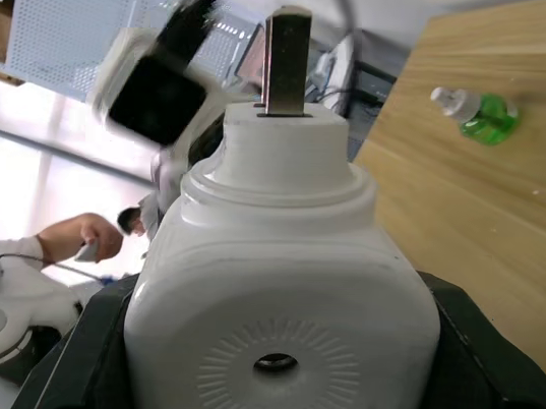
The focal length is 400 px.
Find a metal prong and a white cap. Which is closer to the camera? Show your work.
Metal prong: pixel (289, 33), depth ≈ 6.8 cm
White cap: pixel (461, 104), depth ≈ 38.2 cm
Comparison: 6.8 < 38.2
Answer: metal prong
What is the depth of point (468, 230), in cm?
41.4
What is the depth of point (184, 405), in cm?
7.4
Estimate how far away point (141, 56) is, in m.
0.183
